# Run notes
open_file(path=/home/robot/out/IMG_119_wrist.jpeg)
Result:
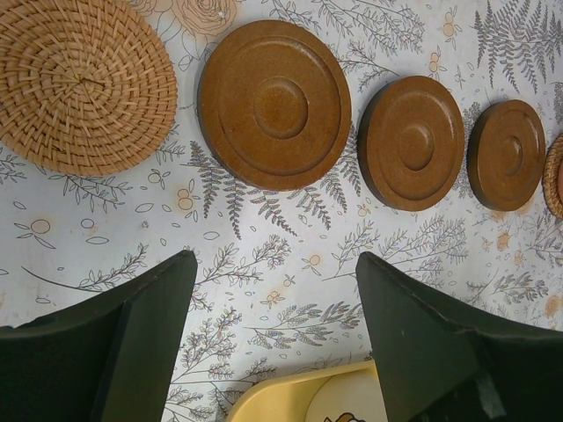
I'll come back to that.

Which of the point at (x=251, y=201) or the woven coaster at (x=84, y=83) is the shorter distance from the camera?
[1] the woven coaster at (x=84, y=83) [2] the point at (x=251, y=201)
1
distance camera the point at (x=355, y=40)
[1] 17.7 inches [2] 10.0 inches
2
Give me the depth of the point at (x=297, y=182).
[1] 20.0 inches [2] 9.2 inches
2
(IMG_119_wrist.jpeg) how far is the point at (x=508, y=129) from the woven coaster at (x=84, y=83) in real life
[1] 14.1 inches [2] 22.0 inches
1
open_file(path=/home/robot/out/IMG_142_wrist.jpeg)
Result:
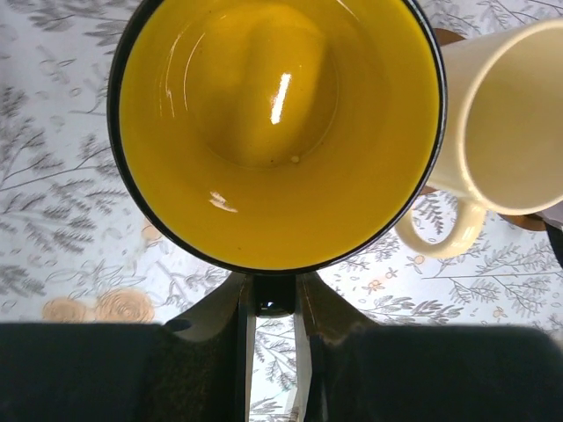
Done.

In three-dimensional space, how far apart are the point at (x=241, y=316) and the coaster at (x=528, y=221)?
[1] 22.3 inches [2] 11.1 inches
2
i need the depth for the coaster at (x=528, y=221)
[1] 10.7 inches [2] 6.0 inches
1
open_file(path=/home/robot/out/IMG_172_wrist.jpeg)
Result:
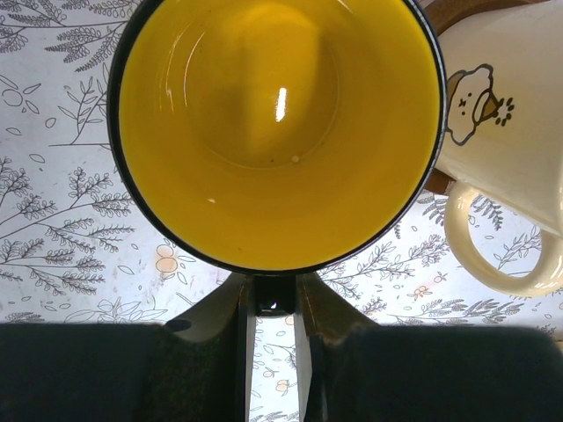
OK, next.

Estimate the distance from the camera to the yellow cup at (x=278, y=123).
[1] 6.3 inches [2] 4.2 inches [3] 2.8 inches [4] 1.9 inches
1
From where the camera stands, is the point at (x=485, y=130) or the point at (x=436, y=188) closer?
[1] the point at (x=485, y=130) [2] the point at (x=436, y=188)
1
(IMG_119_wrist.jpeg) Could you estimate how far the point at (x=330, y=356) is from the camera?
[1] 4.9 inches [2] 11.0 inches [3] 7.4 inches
2
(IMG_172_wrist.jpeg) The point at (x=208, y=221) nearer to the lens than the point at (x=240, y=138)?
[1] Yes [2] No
1
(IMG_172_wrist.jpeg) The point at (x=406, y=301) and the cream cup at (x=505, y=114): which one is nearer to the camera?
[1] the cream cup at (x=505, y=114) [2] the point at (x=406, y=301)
1
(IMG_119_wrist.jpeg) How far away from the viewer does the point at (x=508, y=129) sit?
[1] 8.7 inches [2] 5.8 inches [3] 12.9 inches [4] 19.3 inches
3
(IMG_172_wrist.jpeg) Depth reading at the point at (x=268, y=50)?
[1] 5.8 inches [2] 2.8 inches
1
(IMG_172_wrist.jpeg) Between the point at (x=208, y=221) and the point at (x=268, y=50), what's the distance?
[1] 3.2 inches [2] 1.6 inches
1
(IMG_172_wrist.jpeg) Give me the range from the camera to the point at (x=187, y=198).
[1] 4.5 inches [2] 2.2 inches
1
